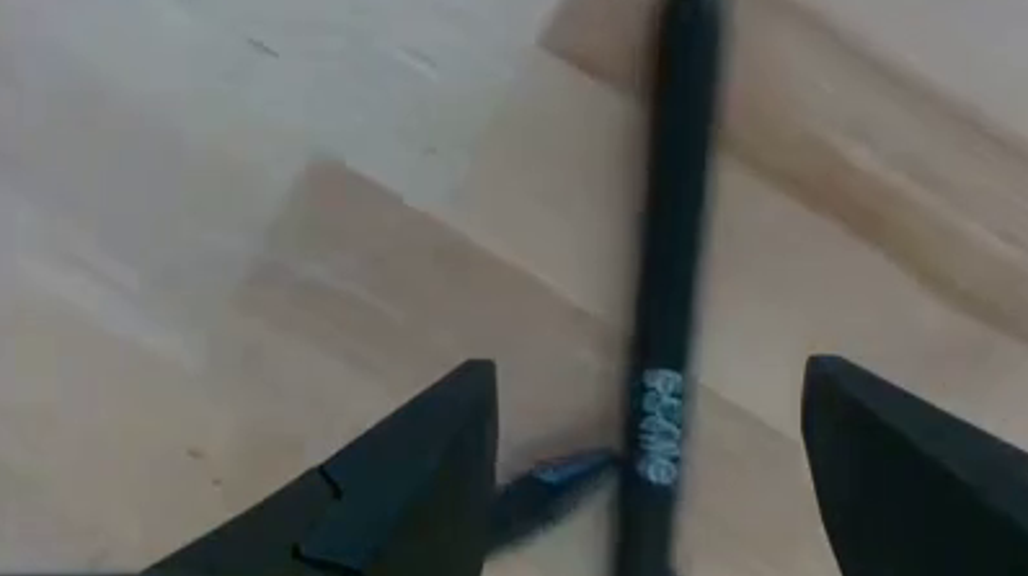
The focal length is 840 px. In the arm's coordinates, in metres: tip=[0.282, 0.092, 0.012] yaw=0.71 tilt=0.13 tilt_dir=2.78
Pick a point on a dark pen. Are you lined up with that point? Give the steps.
Dark pen: at (662, 290)
Going straight down, the gripper lands at: (666, 351)
Error right in the picture ≈ -0.001 m
Error up in the picture ≈ 0.010 m
Picture right, in the arm's axes = (cos(yaw), sin(yaw)) = (cos(0.71), sin(0.71)) = (0.758, 0.652)
Picture up, in the arm's axes = (-sin(yaw), cos(yaw)) = (-0.652, 0.758)
Move = error right × picture right + error up × picture up = -0.001 × (0.758, 0.652) + 0.010 × (-0.652, 0.758) = (-0.007, 0.007) m
Goal = tip + move = (0.282, 0.092) + (-0.007, 0.007) = (0.275, 0.099) m
Length of the move = √((-0.007)² + 0.007²) = 0.010 m
Lined up (within 0.02 m)? 0.010 < 0.02, so yes
